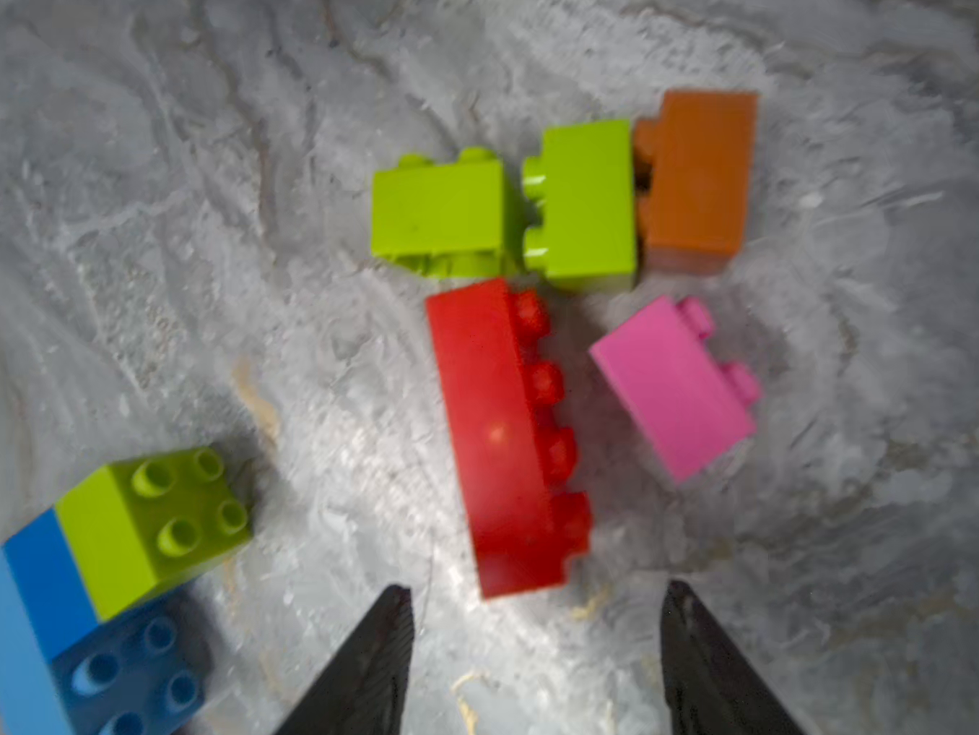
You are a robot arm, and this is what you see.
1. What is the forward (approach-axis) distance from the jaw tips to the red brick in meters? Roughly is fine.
0.02 meters
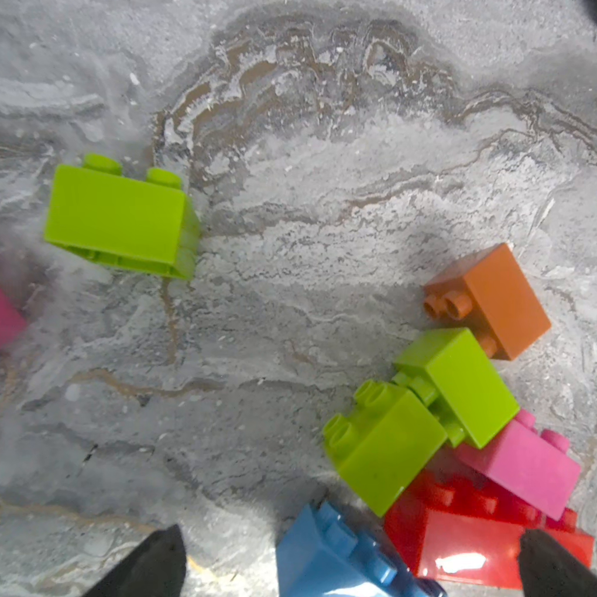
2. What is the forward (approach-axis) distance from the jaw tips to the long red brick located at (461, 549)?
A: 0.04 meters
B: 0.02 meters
B
